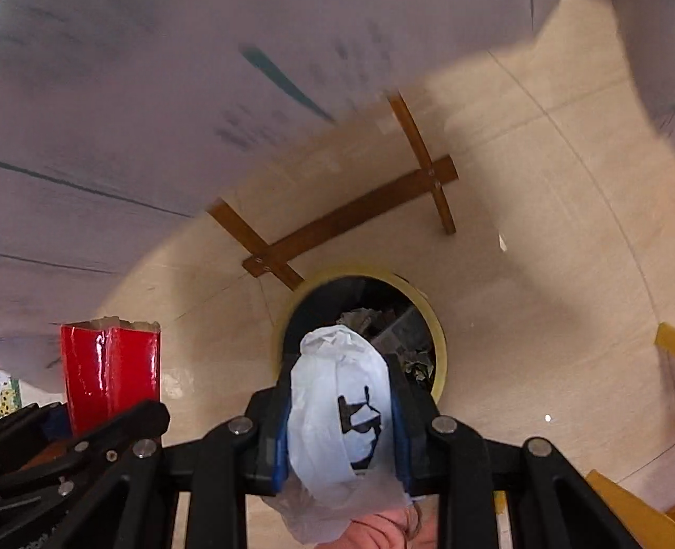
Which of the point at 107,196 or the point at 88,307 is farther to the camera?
the point at 88,307

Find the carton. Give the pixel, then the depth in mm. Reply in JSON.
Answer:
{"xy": [110, 373], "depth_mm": 116}

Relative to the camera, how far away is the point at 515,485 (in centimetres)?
6.0

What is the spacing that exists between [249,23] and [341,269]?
1.095ft

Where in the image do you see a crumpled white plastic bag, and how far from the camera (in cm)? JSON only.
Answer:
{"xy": [334, 391], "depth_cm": 9.2}

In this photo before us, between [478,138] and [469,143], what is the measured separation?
22 millimetres

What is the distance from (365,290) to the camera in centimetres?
47.8

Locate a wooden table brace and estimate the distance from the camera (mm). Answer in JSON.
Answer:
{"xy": [340, 222], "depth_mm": 516}

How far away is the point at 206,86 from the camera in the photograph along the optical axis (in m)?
0.090

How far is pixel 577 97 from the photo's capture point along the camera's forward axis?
492 millimetres

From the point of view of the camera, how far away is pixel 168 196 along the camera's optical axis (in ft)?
0.450

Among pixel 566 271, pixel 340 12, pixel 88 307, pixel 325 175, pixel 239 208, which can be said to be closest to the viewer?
pixel 340 12

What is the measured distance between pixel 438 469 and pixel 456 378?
0.544 meters

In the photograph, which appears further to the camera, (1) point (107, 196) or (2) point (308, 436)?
(1) point (107, 196)

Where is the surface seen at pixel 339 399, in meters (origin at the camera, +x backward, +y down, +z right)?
(-0.090, 0.037, 0.001)

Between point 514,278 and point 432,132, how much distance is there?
1.168ft

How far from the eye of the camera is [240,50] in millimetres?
81

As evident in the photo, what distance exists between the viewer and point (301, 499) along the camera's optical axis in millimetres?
85

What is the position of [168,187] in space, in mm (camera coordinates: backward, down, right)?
(-131, -40, -78)

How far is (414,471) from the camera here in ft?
0.212
